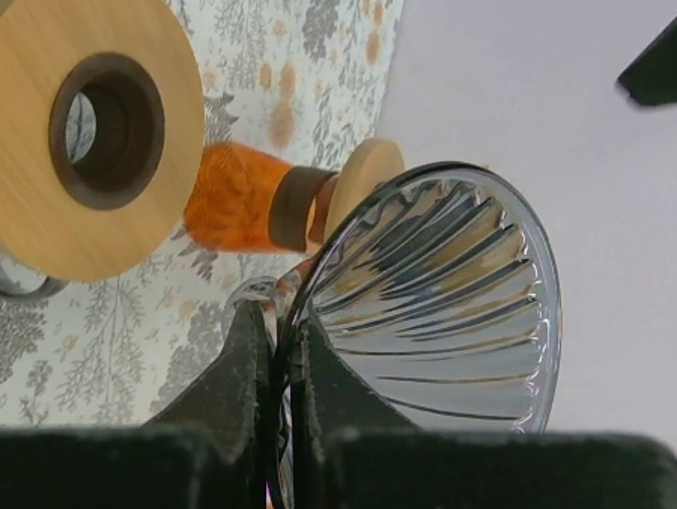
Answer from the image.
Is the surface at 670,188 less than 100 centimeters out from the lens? Yes
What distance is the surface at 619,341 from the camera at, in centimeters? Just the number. 66.3
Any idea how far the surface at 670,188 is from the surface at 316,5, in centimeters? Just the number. 41.8
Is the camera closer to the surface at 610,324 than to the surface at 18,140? No
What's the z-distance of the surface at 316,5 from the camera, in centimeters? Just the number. 56.2
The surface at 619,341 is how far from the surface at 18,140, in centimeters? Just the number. 64.1
